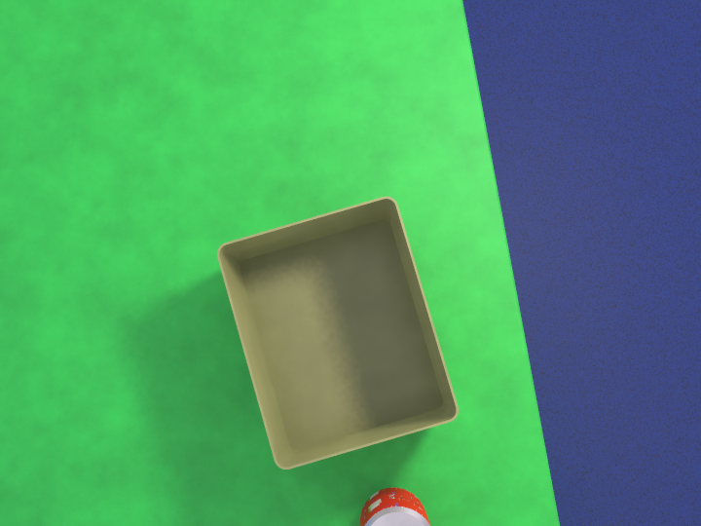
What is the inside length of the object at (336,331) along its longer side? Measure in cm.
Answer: 19.9
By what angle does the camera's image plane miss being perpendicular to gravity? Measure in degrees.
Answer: 5
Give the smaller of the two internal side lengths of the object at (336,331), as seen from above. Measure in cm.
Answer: 16.0
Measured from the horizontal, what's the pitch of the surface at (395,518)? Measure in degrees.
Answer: 0
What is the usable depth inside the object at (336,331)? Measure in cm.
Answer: 13.7
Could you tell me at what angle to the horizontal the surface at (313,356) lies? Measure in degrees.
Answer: 0
